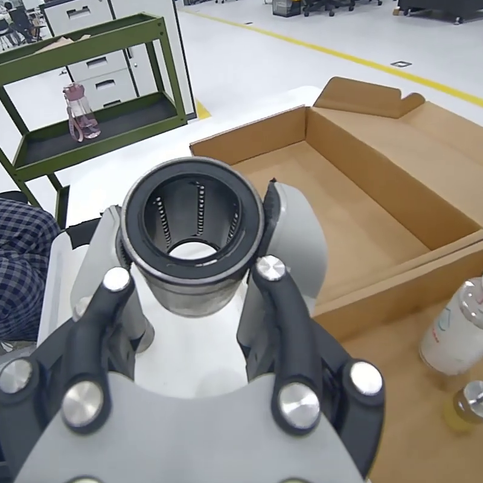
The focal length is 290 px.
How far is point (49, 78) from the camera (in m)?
3.746
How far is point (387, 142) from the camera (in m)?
0.390
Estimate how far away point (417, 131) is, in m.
0.477
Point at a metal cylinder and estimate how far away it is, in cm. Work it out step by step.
Pixel: (193, 287)
Endpoints: (140, 270), (256, 192)
Apparent size = sqrt((256 - 140)^2 + (270 - 192)^2) = 140 px
Real size ≈ 5.0 cm
Depth = focal length * real size / apparent size = 290 * 5.0 / 140 = 10.4 cm
